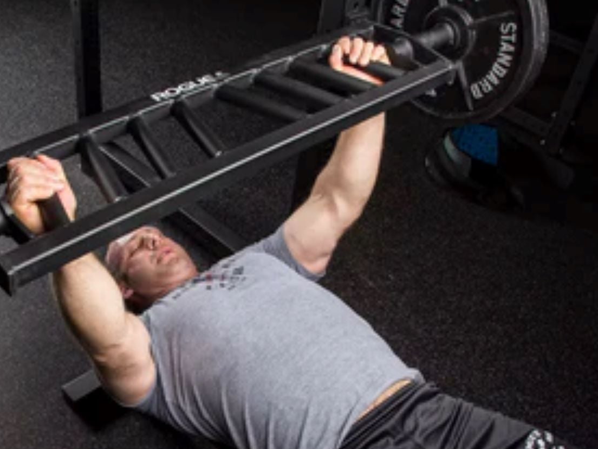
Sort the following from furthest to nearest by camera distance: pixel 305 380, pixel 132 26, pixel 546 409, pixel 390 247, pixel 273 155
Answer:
pixel 132 26 → pixel 390 247 → pixel 546 409 → pixel 305 380 → pixel 273 155

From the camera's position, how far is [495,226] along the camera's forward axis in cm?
265

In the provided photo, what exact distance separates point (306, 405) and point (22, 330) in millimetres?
1053

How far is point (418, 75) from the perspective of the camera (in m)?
1.41

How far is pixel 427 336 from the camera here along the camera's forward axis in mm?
2164

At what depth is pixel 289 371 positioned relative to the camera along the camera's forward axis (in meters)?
1.33

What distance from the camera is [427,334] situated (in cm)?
217

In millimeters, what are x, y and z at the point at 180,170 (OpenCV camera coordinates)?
(-173, -79, 1065)

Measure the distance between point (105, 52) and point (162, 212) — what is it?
2.73m

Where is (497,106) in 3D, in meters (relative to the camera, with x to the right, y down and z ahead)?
(0.44, -0.26, 1.70)

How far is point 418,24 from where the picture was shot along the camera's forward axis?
71.1 inches

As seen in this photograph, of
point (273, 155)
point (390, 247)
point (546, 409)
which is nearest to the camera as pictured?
point (273, 155)

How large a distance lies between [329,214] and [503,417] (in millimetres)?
546

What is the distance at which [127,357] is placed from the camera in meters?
1.33

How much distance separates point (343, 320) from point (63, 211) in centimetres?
65

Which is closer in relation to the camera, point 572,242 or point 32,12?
point 572,242

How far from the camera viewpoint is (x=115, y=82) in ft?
10.8

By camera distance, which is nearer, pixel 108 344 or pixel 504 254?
pixel 108 344

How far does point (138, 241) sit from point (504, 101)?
2.89 feet

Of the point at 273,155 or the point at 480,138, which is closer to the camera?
the point at 273,155

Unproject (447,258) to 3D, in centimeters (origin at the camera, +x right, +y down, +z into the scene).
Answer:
(49, 11, 248)

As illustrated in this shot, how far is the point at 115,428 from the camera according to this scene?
1.77m

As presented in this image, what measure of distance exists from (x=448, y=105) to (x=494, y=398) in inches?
30.8
